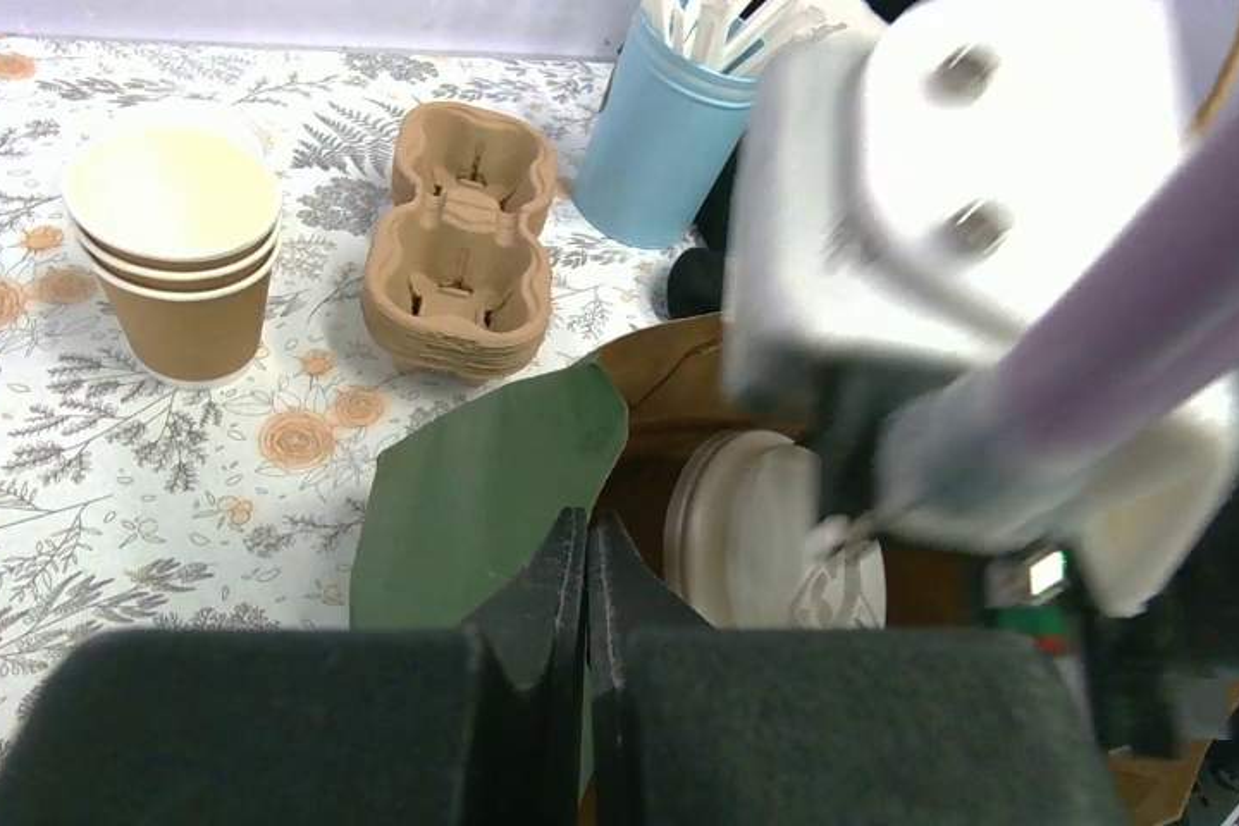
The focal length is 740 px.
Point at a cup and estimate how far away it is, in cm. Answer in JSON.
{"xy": [677, 110], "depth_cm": 51.4}
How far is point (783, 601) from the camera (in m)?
0.196
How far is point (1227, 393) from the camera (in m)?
0.067
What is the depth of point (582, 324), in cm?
53.9
